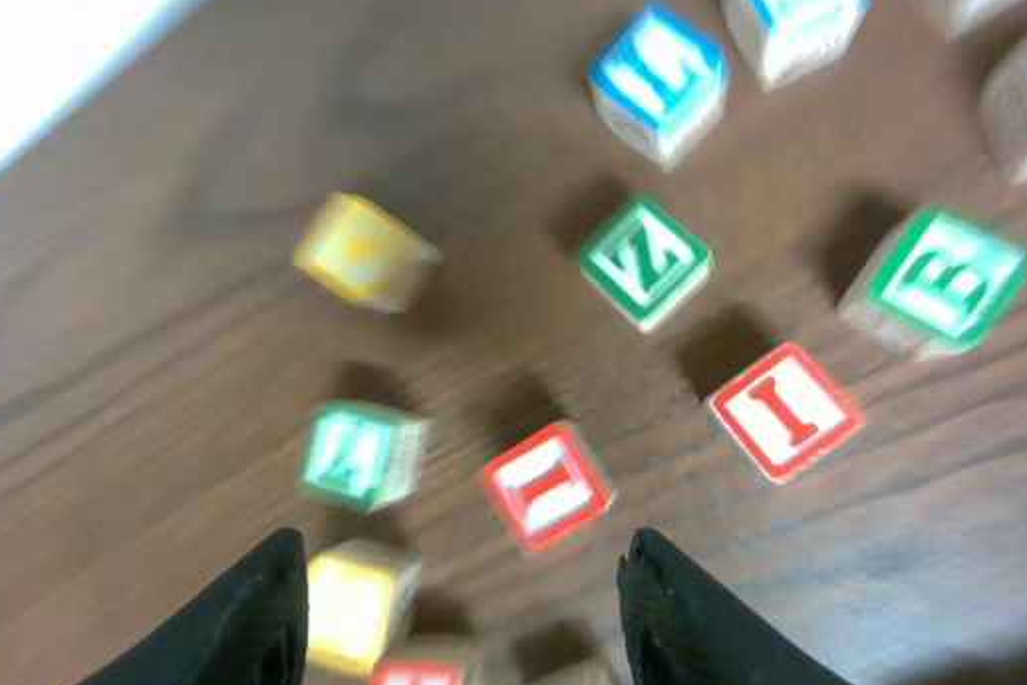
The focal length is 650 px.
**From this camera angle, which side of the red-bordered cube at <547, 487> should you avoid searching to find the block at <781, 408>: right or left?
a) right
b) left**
b)

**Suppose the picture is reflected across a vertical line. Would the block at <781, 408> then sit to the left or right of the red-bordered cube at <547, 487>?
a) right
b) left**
b)

